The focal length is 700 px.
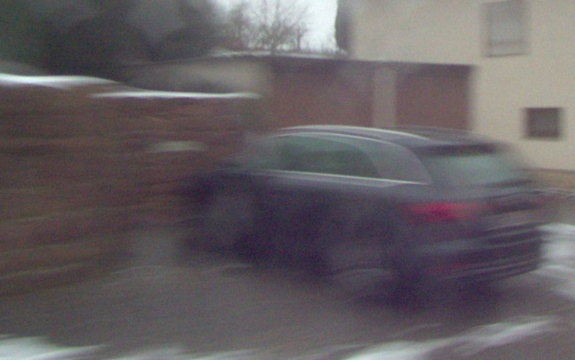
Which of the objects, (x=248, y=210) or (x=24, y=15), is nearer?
(x=248, y=210)

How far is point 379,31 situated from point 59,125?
14.3 metres

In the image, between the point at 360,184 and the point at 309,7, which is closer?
the point at 360,184

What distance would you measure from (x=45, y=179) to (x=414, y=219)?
317 cm

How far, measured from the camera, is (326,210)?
6.13m

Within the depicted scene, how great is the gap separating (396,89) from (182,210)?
561cm

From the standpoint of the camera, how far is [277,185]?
6833 millimetres

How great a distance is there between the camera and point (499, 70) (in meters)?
16.6

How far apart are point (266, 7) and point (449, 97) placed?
188 ft

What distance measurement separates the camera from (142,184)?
9.52 meters

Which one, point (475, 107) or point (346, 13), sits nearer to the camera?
point (475, 107)

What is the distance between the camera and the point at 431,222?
17.4 ft

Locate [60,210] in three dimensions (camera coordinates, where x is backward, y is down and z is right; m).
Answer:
(-6.33, 0.24, -1.91)

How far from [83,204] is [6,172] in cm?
70

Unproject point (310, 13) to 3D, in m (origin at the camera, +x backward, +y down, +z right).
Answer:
(-69.06, -15.96, 2.38)

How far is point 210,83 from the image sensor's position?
37.6 feet

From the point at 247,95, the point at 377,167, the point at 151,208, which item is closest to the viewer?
the point at 377,167

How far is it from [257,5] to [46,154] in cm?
6528

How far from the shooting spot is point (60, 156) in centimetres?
632

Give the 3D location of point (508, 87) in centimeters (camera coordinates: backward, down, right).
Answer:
(-1643, -216, 542)

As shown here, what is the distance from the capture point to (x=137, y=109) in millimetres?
9521

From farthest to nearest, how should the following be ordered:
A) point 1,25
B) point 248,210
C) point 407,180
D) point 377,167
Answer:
1. point 1,25
2. point 248,210
3. point 377,167
4. point 407,180

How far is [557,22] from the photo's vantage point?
15291 millimetres
